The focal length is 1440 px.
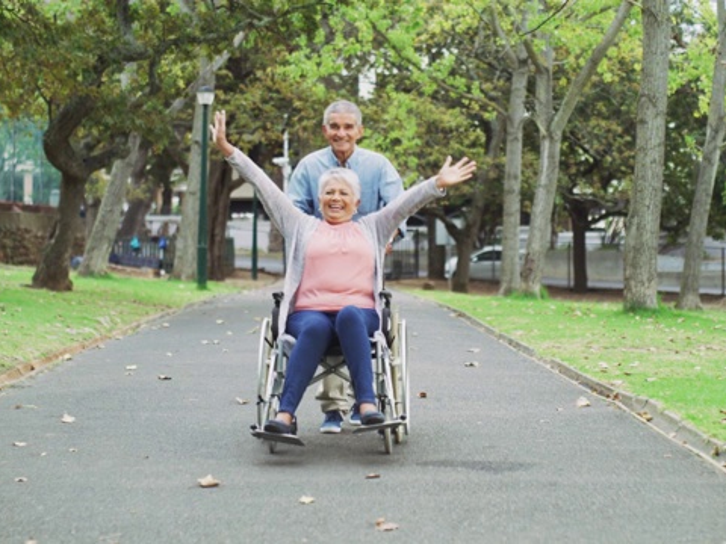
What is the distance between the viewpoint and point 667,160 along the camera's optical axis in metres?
48.3

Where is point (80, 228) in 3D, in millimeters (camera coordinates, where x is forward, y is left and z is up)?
(57308, 11166, 1707)

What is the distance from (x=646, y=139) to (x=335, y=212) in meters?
14.9

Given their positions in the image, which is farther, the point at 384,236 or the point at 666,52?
the point at 666,52

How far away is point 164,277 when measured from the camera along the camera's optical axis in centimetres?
4369

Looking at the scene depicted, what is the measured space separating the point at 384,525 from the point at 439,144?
1504 inches

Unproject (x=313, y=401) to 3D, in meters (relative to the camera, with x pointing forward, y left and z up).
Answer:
(11.37, 0.39, -1.02)

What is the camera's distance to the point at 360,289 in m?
8.55

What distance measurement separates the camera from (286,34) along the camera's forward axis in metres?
24.5

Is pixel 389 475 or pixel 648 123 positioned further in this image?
pixel 648 123

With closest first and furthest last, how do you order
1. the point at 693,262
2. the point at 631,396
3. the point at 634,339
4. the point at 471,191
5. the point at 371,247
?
the point at 371,247, the point at 631,396, the point at 634,339, the point at 693,262, the point at 471,191

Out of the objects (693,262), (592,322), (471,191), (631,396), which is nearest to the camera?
(631,396)

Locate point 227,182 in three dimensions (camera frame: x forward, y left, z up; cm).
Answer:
(4692, 439, 292)

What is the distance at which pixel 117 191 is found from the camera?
37.0 metres

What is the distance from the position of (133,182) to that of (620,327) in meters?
39.4

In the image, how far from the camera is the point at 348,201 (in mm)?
8713

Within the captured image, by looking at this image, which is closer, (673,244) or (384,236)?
(384,236)

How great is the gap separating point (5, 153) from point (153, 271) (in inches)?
812

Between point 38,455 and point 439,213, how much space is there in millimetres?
41571

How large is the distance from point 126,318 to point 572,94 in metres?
12.2

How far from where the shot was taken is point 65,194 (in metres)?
27.3

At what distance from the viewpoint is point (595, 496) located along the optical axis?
7112 mm

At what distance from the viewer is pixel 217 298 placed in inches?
1223
